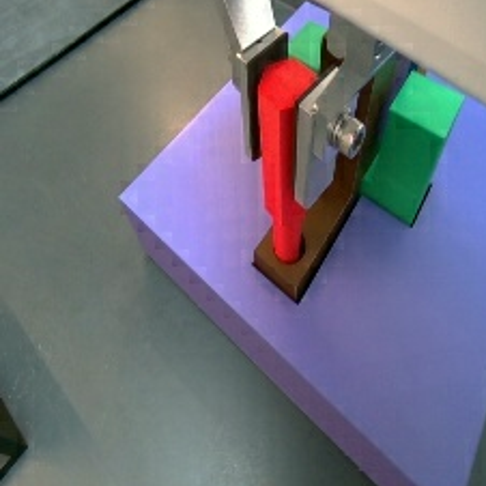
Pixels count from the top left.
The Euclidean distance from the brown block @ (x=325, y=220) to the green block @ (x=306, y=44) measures 8.0 cm.
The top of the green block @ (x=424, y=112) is 10.8 cm above the table.
